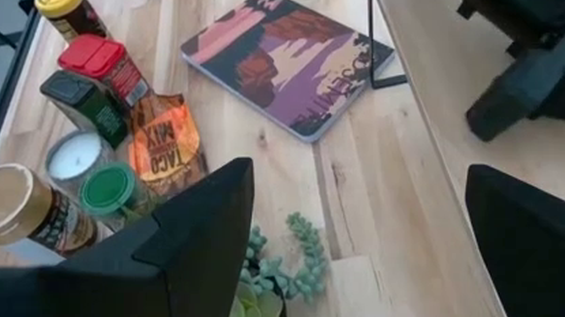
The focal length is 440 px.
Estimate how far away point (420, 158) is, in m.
0.431
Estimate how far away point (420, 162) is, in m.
0.428
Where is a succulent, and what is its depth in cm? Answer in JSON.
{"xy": [255, 313], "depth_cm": 28.8}
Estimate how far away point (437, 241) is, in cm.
38.1
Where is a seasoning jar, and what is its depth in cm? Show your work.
Position in the image: (64, 6)
Endpoints: (54, 26), (88, 3)
Size in the image = √((88 - 54)² + (26 - 3)²) = 41 px
True size ≈ 4.3 cm
Depth = focal length × true size / size in the image = 440 × 4.3 / 41 = 46.1 cm
